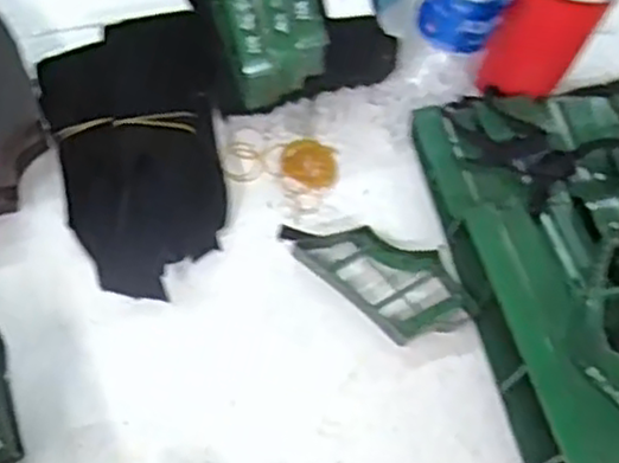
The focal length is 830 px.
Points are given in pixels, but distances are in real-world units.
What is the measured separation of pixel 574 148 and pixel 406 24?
0.235 m

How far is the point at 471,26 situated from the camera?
847mm

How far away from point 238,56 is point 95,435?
0.409 meters

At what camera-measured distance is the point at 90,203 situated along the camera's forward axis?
85.6 cm

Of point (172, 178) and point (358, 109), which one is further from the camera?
point (358, 109)

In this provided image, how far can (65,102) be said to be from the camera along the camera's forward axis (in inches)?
36.01

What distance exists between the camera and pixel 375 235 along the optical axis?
894 millimetres

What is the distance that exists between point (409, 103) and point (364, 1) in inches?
5.19

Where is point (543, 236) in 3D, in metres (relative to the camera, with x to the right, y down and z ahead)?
(0.243, 0.007, 0.884)

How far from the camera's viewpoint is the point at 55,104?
2.996ft

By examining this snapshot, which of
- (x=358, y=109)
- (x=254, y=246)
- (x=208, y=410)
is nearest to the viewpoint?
(x=208, y=410)

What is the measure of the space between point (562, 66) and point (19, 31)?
2.061 feet

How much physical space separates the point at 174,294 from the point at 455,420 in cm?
32.0

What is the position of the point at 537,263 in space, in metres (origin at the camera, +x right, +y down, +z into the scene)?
(0.229, 0.034, 0.852)

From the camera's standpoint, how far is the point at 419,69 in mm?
983

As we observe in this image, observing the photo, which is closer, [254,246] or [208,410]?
[208,410]

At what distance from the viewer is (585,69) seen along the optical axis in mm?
1084

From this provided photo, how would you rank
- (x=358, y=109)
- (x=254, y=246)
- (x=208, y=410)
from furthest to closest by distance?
(x=358, y=109), (x=254, y=246), (x=208, y=410)

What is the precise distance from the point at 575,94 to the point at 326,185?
31.4 cm

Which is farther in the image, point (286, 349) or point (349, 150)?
point (349, 150)

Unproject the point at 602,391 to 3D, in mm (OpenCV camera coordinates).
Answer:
(266, 146, 758)

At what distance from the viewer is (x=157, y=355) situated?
33.20 inches

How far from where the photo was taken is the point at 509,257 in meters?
0.837
